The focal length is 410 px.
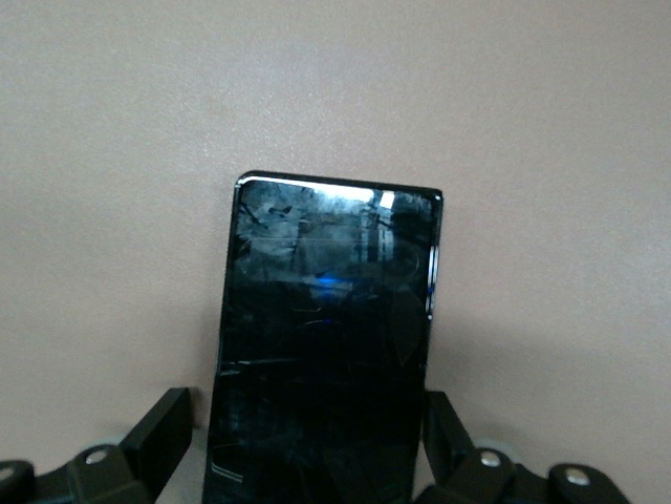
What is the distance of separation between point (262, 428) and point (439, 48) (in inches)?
5.80

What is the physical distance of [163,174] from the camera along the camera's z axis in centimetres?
14.7

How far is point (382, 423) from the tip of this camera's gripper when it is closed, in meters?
0.04

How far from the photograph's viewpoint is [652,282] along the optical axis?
0.15 m

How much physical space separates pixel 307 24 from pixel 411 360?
4.90 inches

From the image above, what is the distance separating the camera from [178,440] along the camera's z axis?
139 millimetres

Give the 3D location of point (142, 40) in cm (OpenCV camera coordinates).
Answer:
(-7.1, -7.8, 14.6)

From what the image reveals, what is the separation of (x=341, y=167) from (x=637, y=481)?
0.523ft

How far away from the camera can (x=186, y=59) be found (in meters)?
0.15

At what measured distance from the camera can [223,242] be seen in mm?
147

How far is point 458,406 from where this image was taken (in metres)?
0.15

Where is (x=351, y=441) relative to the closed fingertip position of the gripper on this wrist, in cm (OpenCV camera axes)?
(1.5, 0.3, -2.9)

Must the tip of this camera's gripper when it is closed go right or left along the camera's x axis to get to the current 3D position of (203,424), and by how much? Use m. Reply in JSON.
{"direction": "left", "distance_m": 0.038}

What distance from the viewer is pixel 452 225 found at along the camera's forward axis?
0.15 m

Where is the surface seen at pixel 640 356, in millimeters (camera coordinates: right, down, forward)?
(112, 38, 149)

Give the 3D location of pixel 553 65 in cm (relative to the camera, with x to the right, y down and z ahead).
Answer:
(7.9, -6.9, 14.7)

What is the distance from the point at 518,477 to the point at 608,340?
75mm

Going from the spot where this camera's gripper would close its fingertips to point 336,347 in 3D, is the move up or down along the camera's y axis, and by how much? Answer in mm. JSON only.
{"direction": "up", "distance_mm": 29}

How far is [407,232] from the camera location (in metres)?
0.14

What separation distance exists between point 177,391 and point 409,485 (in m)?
0.09

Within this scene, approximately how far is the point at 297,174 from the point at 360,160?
0.03 m

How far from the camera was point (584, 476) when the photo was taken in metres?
0.10
